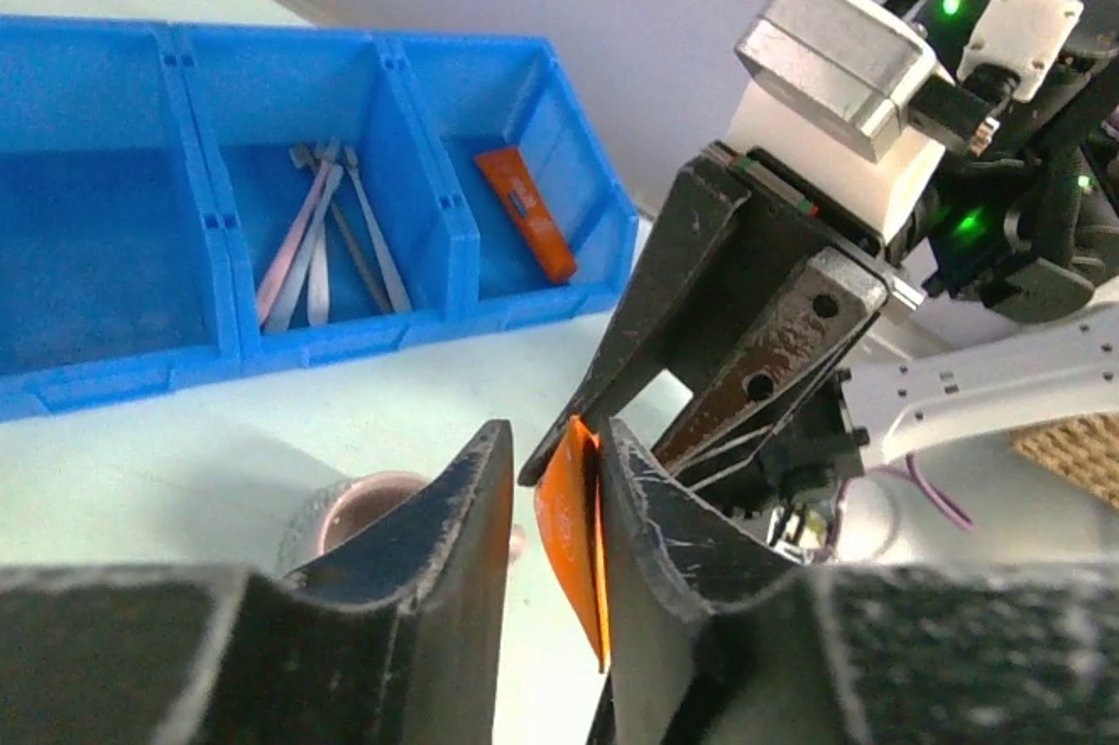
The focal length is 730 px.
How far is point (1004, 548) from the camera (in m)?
0.706
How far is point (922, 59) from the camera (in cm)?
16.4
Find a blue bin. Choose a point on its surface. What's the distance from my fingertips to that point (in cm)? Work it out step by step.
Where the fingertips would meet: pixel (551, 433), depth ~ 14.9 cm
Blue bin: pixel (63, 276), depth ~ 49.7 cm
Forward = object depth - fingertip depth = 49.7 - 14.9 = 34.8 cm
Right of the fingertips ~ -34.1 cm
Down from the fingertips ~ -6.3 cm
Straight-line distance = sqrt(forward**2 + right**2 + down**2) = sqrt(34.8**2 + (-34.1)**2 + (-6.3)**2) = 49.1 cm
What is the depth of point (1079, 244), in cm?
28.6
